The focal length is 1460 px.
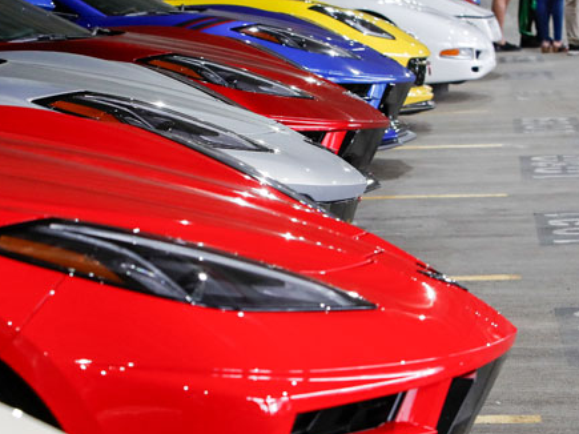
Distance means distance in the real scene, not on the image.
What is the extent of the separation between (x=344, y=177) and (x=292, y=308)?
7.54 feet

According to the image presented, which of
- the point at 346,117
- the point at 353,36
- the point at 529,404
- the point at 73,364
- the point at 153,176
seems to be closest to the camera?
the point at 73,364

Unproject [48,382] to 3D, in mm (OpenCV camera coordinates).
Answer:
(-375, 258, 2256)

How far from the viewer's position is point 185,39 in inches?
278

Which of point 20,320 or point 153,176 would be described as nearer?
point 20,320

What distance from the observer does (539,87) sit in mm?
12466

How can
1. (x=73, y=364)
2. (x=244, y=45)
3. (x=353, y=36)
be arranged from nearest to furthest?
(x=73, y=364) → (x=244, y=45) → (x=353, y=36)

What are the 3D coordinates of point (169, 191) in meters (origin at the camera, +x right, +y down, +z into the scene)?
(-0.24, -0.05, 2.91)

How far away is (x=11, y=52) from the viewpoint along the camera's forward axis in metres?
5.61

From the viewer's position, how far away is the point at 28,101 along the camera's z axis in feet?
13.9

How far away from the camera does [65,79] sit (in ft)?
16.0

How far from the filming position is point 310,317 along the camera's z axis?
244 centimetres

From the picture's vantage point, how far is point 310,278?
257 cm

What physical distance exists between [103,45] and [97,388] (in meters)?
3.99

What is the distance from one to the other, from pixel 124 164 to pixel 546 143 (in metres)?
6.43

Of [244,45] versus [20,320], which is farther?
[244,45]

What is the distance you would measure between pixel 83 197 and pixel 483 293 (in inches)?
114

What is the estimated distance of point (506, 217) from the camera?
682 centimetres

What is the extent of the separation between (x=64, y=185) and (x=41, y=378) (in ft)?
1.77

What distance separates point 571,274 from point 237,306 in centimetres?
343

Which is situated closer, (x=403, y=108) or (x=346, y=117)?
(x=346, y=117)

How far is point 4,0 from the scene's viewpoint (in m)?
6.53

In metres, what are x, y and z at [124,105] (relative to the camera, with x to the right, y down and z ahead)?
(-0.52, -0.35, 4.61)
